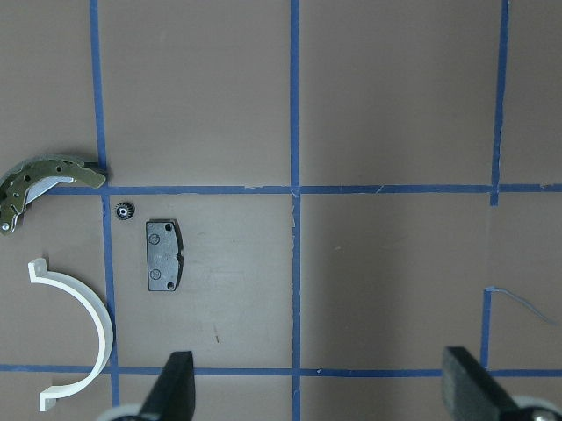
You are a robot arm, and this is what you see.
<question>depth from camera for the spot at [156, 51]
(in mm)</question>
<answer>About 489 mm.</answer>
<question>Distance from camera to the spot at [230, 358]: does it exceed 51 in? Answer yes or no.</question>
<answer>No.</answer>
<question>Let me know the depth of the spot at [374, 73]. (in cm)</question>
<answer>About 48.4 cm.</answer>
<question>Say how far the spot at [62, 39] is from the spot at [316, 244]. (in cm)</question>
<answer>About 39.7 cm.</answer>
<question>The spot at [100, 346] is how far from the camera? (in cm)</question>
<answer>About 51.1 cm.</answer>
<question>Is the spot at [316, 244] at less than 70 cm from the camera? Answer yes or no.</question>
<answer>Yes.</answer>
